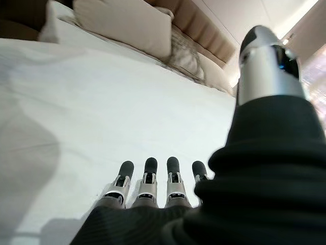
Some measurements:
Measure point (x=184, y=172) to point (x=160, y=191), straight line. I need it in mm.
62
Which one is closer to the lens, point (x=160, y=191) or point (x=184, y=172), in this image?
point (x=160, y=191)
